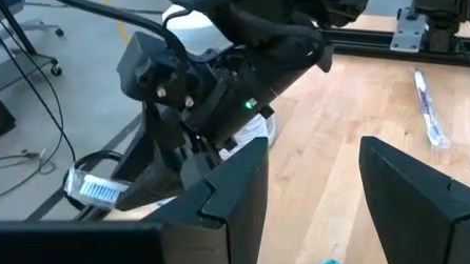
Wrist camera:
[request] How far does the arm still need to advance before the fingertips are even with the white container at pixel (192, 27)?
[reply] 26.6 cm forward.
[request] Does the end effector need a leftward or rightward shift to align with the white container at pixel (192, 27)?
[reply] Left, no doubt.
